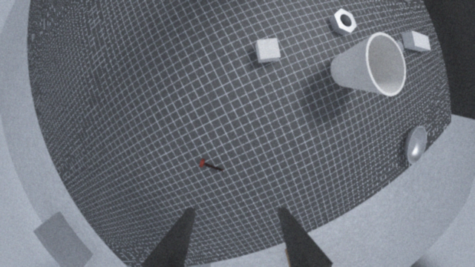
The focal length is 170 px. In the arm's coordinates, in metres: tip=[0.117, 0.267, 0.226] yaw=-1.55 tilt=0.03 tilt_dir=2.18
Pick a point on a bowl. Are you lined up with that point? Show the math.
Bowl: at (415, 144)
Where the gripper would land: (239, 148)
Error right in the picture: about 0.422 m
Error up in the picture: about -0.001 m
Picture right, in the arm's axes = (cos(yaw), sin(yaw)) = (cos(-1.55), sin(-1.55)) = (0.021, -1.000)
Picture up, in the arm's axes = (-sin(yaw), cos(yaw)) = (1.000, 0.021)
Move = error right * picture right + error up * picture up = 0.422 * (0.021, -1.000) + (-0.001) * (1.000, 0.021) = (0.008, -0.422) m
Goal = tip + move = (0.117, 0.267) + (0.008, -0.422) = (0.125, -0.155) m
Distance to move = sqrt(0.008^2 + (-0.422)^2) = 0.422 m
Lined up (within 0.02 m)? 0.422 >= 0.02, so no
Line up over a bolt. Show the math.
Bolt: at (208, 165)
Where the gripper would land: (239, 148)
Error right in the picture: about -0.048 m
Error up in the picture: about -0.026 m
Picture right, in the arm's axes = (cos(yaw), sin(yaw)) = (cos(-1.55), sin(-1.55)) = (0.021, -1.000)
Picture up, in the arm's axes = (-sin(yaw), cos(yaw)) = (1.000, 0.021)
Move = error right * picture right + error up * picture up = -0.048 * (0.021, -1.000) + (-0.026) * (1.000, 0.021) = (-0.027, 0.047) m
Goal = tip + move = (0.117, 0.267) + (-0.027, 0.047) = (0.090, 0.314) m
Distance to move = sqrt((-0.027)^2 + 0.047^2) = 0.054 m
Lined up before the move (within 0.02 m)? 0.054 >= 0.02, so no
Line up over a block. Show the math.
Block: at (267, 50)
Where the gripper would land: (239, 148)
Error right in the picture: about 0.038 m
Error up in the picture: about 0.144 m
Picture right, in the arm's axes = (cos(yaw), sin(yaw)) = (cos(-1.55), sin(-1.55)) = (0.021, -1.000)
Picture up, in the arm's axes = (-sin(yaw), cos(yaw)) = (1.000, 0.021)
Move = error right * picture right + error up * picture up = 0.038 * (0.021, -1.000) + 0.144 * (1.000, 0.021) = (0.145, -0.035) m
Goal = tip + move = (0.117, 0.267) + (0.145, -0.035) = (0.262, 0.232) m
Distance to move = sqrt(0.145^2 + (-0.035)^2) = 0.149 m
Lined up before the move (within 0.02 m)? 0.149 >= 0.02, so no
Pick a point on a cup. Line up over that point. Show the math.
Cup: at (380, 64)
Where the gripper would land: (239, 148)
Error right in the picture: about 0.203 m
Error up in the picture: about 0.139 m
Picture right, in the arm's axes = (cos(yaw), sin(yaw)) = (cos(-1.55), sin(-1.55)) = (0.021, -1.000)
Picture up, in the arm's axes = (-sin(yaw), cos(yaw)) = (1.000, 0.021)
Move = error right * picture right + error up * picture up = 0.203 * (0.021, -1.000) + 0.139 * (1.000, 0.021) = (0.143, -0.200) m
Goal = tip + move = (0.117, 0.267) + (0.143, -0.200) = (0.260, 0.067) m
Distance to move = sqrt(0.143^2 + (-0.200)^2) = 0.246 m
Lined up before the move (within 0.02 m)? 0.246 >= 0.02, so no
